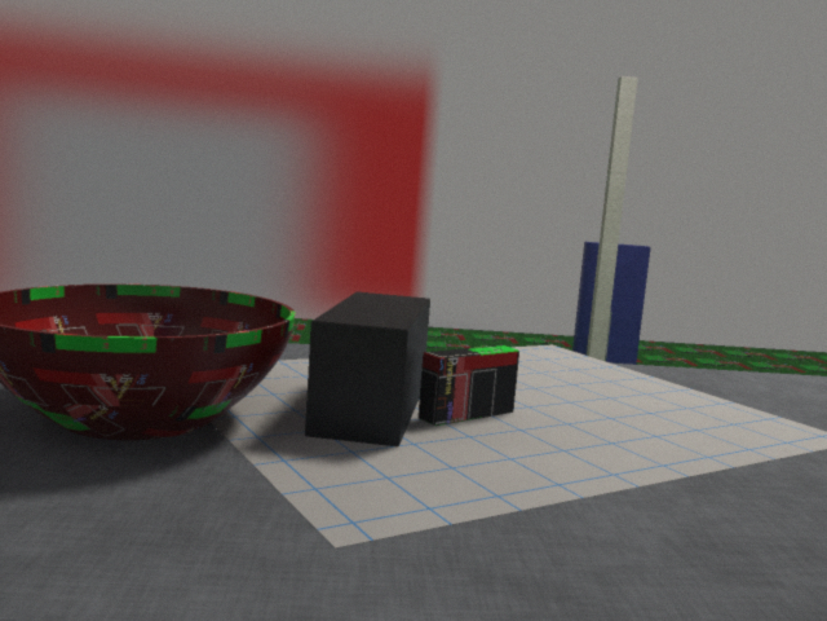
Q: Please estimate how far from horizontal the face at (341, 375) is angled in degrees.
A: 90°
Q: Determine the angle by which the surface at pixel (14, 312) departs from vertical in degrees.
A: 16°
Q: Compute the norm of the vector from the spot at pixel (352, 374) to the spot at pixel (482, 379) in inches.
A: 4.5 inches
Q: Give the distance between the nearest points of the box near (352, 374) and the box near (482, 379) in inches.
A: 0.2 inches
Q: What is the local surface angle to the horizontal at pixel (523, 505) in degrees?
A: 1°
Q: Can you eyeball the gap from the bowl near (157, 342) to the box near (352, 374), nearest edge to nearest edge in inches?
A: 0.6 inches
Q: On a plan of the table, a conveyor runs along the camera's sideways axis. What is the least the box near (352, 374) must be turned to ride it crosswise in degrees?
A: 6°
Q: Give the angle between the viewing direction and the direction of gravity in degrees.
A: 81°
